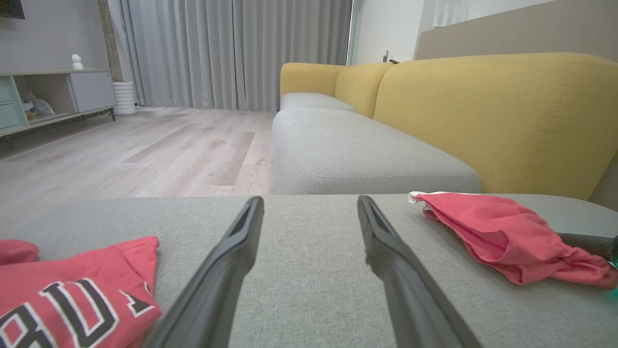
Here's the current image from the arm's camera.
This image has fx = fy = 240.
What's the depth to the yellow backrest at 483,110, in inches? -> around 29.0 inches
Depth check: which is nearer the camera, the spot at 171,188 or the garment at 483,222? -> the garment at 483,222
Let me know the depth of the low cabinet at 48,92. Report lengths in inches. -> around 71.6 inches
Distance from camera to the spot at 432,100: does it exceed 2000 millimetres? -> no
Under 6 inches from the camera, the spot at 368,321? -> no
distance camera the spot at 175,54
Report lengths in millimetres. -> around 3146 millimetres
